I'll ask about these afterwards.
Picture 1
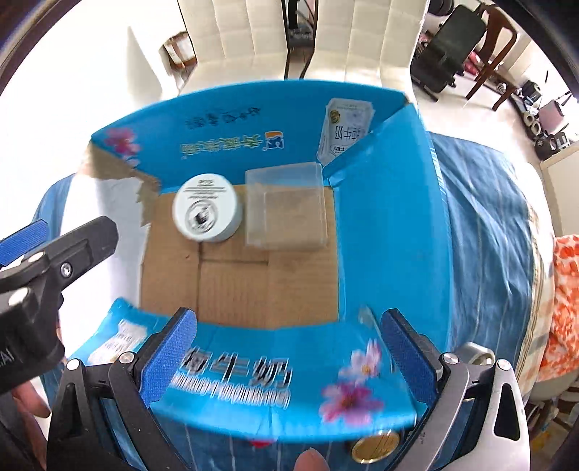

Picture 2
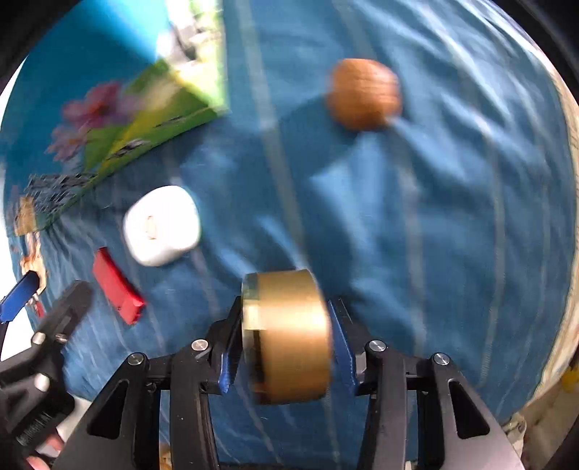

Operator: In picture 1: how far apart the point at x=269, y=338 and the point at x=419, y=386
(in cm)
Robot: ~15.4 centimeters
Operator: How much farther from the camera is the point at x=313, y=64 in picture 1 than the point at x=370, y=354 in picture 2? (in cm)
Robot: 51.6 centimeters
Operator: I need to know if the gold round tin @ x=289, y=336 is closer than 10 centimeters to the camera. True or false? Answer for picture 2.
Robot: true
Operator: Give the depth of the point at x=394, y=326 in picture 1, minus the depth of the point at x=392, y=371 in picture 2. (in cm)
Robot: 3.2 centimeters
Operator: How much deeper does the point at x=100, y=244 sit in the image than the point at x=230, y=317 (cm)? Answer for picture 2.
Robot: ~5.8 centimeters
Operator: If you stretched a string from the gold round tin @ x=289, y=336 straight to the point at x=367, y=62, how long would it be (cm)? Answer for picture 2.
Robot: ~13.0 centimeters
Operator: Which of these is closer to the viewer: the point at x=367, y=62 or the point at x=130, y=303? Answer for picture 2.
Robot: the point at x=367, y=62
